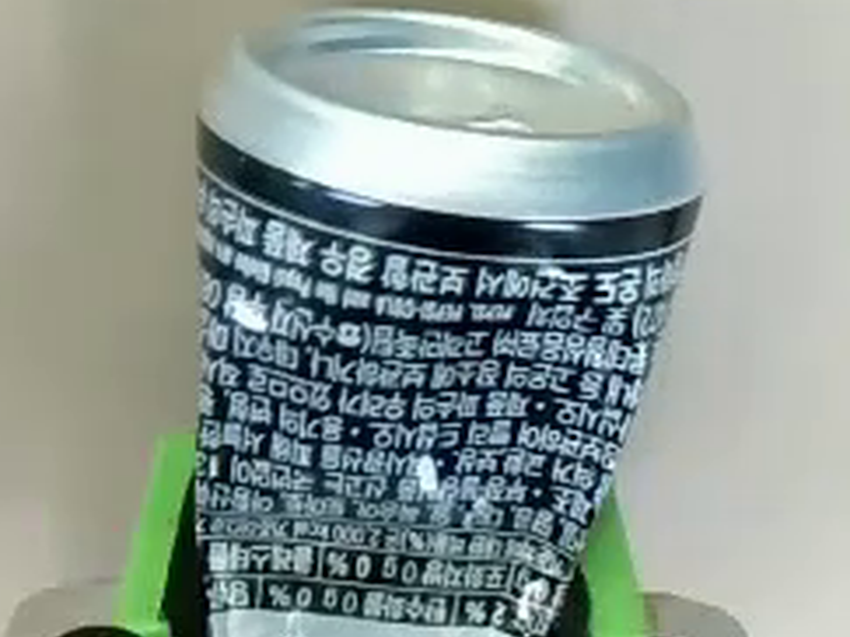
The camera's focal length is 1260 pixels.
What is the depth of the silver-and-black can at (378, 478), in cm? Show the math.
True size ~ 3.9 cm
Opposite edges: (197, 473), (609, 486)
Size in pixels = sqrt((609 - 197)**2 + (486 - 473)**2) = 412 px
Distance = focal length * true size / size in pixels = 1260 * 3.9 / 412 = 11.9 cm
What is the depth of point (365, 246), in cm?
10.3
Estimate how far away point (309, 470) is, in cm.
11.3
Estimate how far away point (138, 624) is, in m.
0.115
